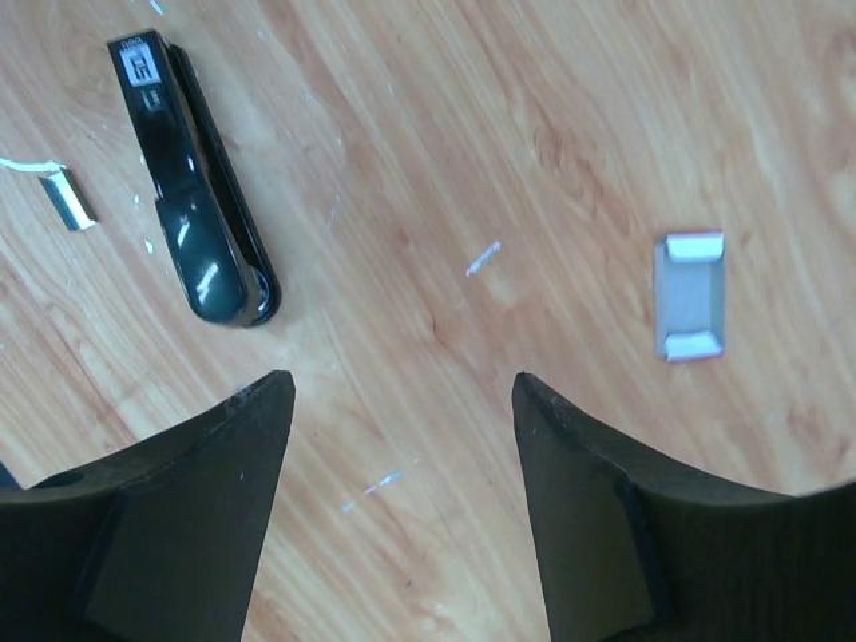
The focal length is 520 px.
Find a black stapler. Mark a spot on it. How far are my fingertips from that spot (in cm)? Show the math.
Where the fingertips would meet: pixel (401, 386), depth ≈ 14.9 cm
Black stapler: pixel (221, 261), depth ≈ 23.3 cm
Forward = object depth − fingertip depth = 23.3 − 14.9 = 8.4 cm
Right of the fingertips ≈ -8.4 cm
Down from the fingertips ≈ -4.5 cm
Distance = √(forward² + right² + down²) = √(8.4² + (-8.4)² + (-4.5)²) = 12.7 cm
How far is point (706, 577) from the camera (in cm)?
5.5
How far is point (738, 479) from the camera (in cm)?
34.1
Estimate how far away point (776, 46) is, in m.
0.307
